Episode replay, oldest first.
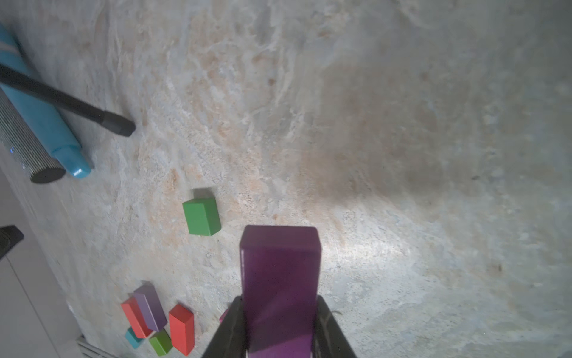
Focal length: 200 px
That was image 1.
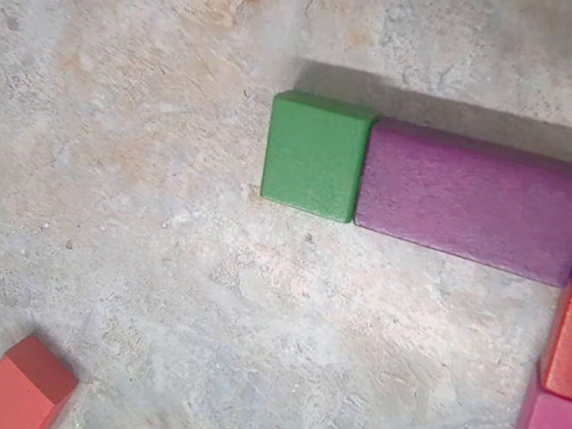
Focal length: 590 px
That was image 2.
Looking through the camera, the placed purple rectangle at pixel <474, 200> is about 6.4 inches away.
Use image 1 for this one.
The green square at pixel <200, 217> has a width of 1.3 inches.
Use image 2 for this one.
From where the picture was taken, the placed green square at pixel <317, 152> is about 6.9 inches away.
